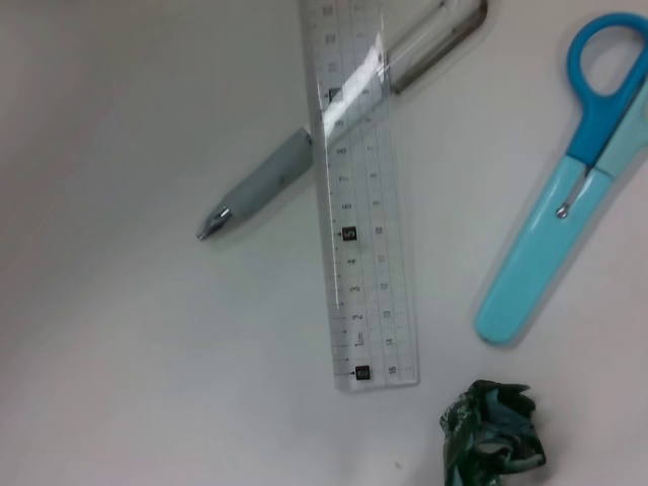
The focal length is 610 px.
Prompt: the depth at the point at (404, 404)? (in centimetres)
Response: Around 21 centimetres.

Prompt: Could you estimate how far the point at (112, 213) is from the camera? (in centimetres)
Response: It's roughly 24 centimetres from the lens.

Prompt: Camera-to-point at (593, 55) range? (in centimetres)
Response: 22 centimetres or so.

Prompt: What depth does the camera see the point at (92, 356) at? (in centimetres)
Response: 23 centimetres or so.

